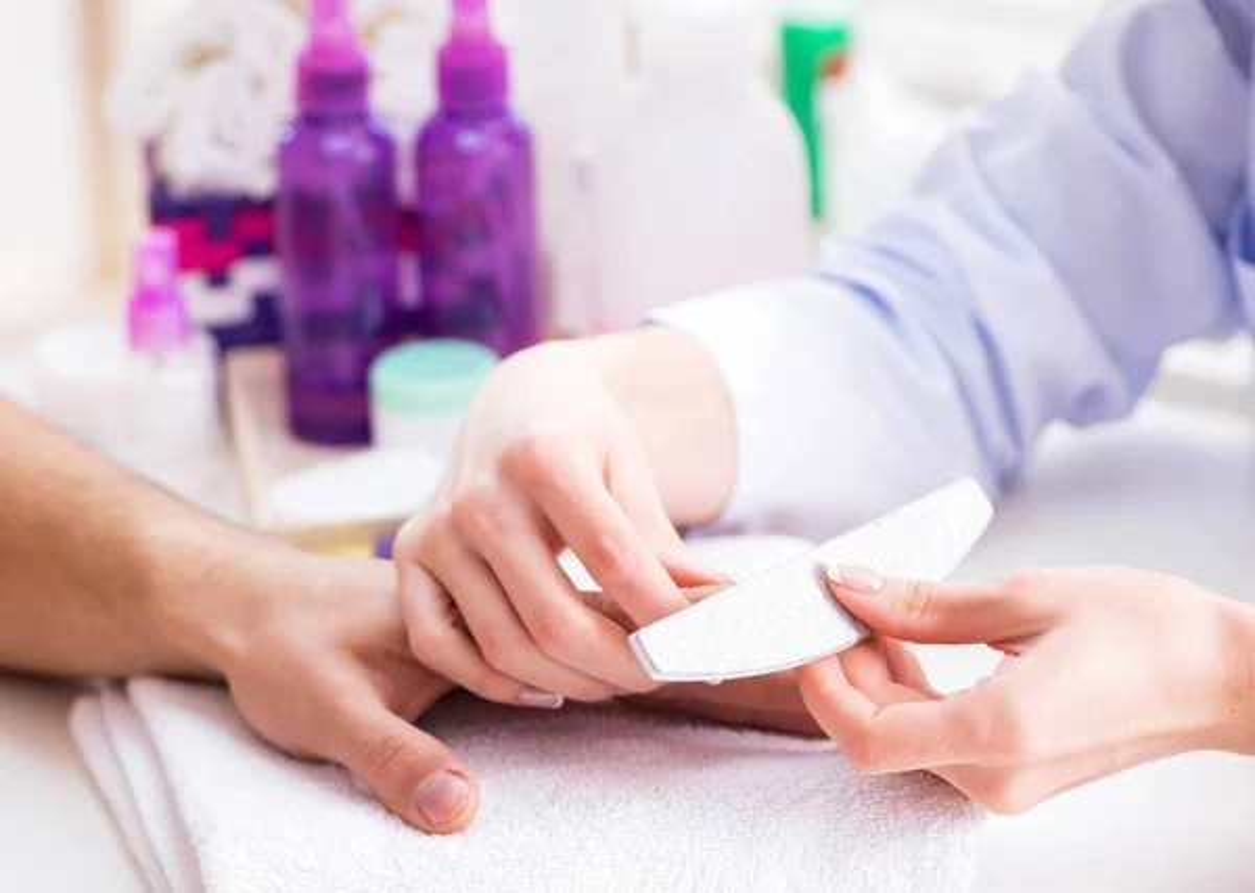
Find the distance between the cosmetic bottle at pixel (141, 379) and the camera. -> 1.34 m
Find the distance between the green lid at pixel (429, 377) and the camera. -> 1.32 m
Find the distance between the nail file at pixel (808, 601) and the camera. -> 0.98 m
Find the distance between the spray nozzle at pixel (157, 295) and the camera. -> 1.35 m
What would the green lid at pixel (429, 377) measure tip to tip? -> 0.06 m
How much length does the spray nozzle at pixel (157, 295) have? -> 0.06 m
Is the spray nozzle at pixel (157, 295) more than 0.01 m in width? -> yep
